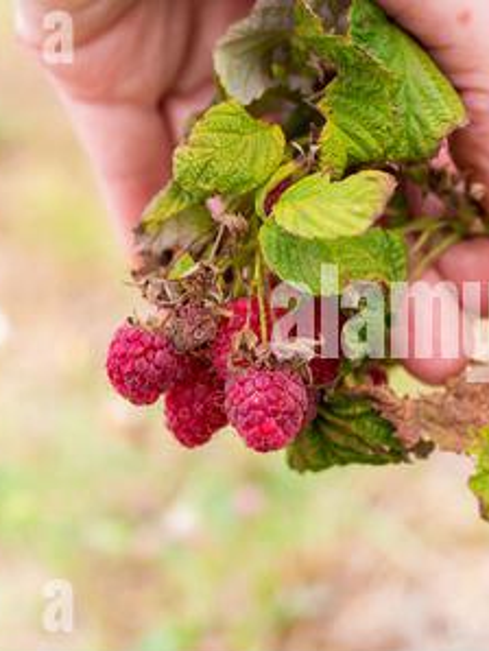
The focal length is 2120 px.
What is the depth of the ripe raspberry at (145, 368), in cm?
51.4
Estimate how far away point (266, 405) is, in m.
0.506
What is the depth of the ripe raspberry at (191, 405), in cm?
53.4
